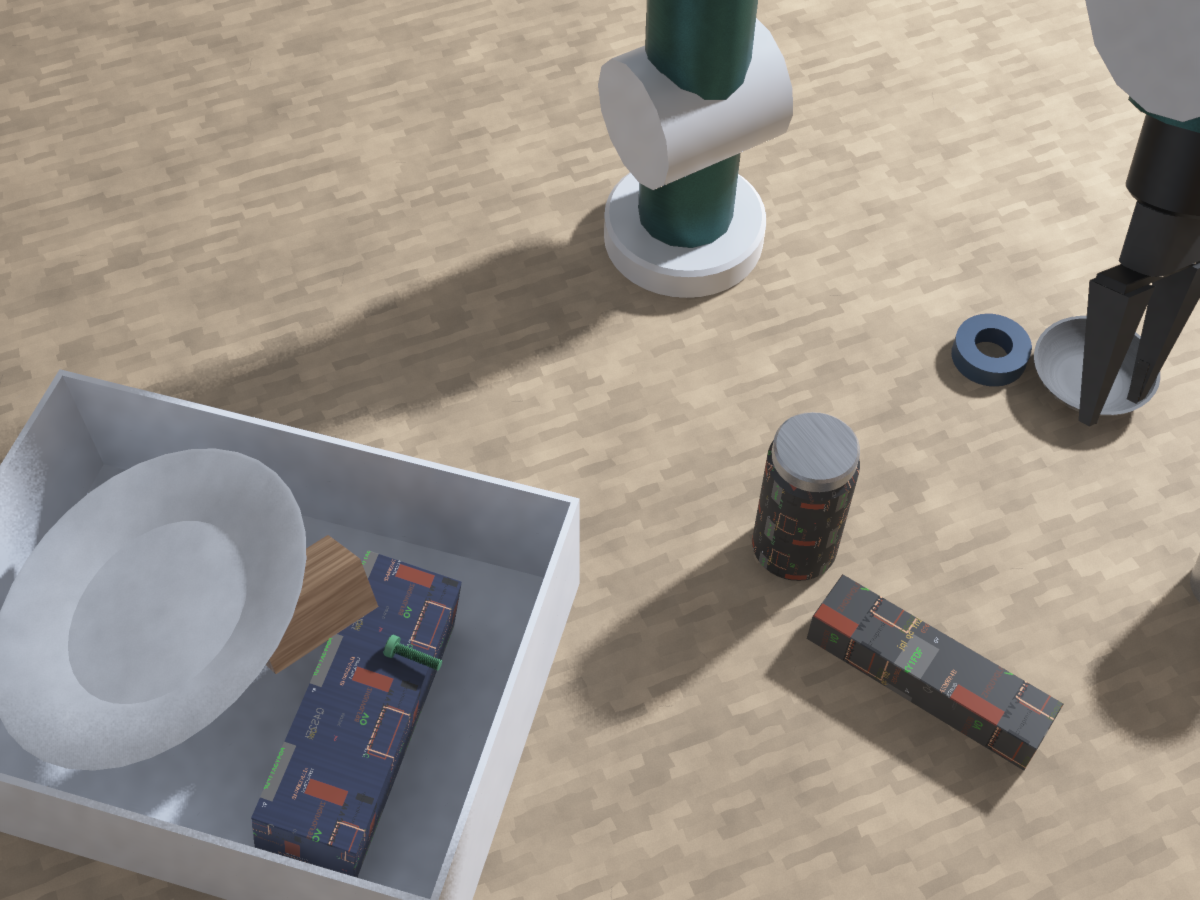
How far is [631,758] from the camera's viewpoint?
42.48 inches

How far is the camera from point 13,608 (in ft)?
3.478

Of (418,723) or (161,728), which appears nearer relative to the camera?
(161,728)

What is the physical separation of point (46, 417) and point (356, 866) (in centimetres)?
40.2

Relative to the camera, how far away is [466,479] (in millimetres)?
1073

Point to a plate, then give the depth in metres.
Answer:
[149, 608], 1.034 metres

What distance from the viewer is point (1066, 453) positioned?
1.232m

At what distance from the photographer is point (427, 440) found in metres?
1.232

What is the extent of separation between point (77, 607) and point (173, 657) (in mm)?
103

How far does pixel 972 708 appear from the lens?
41.84 inches

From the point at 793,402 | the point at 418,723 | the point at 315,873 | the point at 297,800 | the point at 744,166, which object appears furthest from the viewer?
the point at 744,166

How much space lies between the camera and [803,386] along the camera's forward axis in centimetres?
126.7

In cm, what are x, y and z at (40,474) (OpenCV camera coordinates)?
(-41.3, 1.8, 111.9)

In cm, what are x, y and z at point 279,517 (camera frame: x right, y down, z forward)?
(-21.6, 4.6, 102.5)

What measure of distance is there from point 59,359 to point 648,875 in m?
0.656

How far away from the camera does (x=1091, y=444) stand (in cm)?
123.7

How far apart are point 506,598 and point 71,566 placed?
0.314 m
